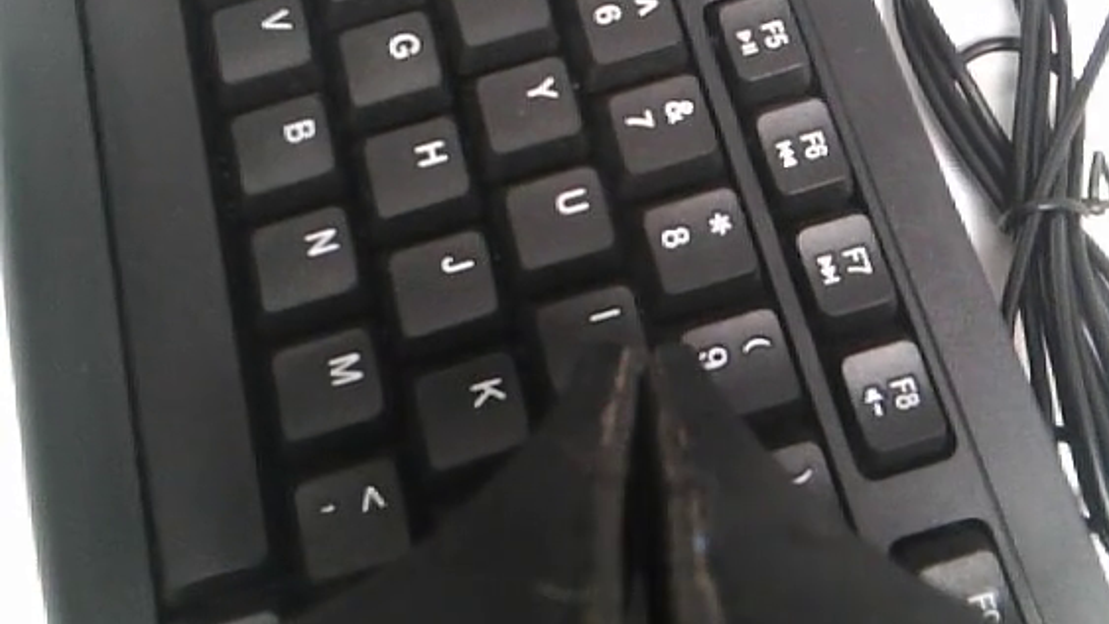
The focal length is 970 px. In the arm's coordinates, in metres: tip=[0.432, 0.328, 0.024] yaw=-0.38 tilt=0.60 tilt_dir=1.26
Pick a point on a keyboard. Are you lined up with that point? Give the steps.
Keyboard: at (426, 77)
Going straight down, the gripper lands at: (642, 463)
Error right in the image: about -0.034 m
Error up in the image: about 0.059 m
Image right, in the arm's axes = (cos(yaw), sin(yaw)) = (cos(-0.38), sin(-0.38)) = (0.929, -0.371)
Image up, in the arm's axes = (-sin(yaw), cos(yaw)) = (0.371, 0.929)
Move = error right * image right + error up * image up = -0.034 * (0.929, -0.371) + 0.059 * (0.371, 0.929) = (-0.010, 0.067) m
Target = tip + move = (0.432, 0.328) + (-0.010, 0.067) = (0.422, 0.395) m
Distance to move = sqrt((-0.010)^2 + 0.067^2) = 0.068 m
Lined up (within 0.02 m)? 0.068 >= 0.02, so no
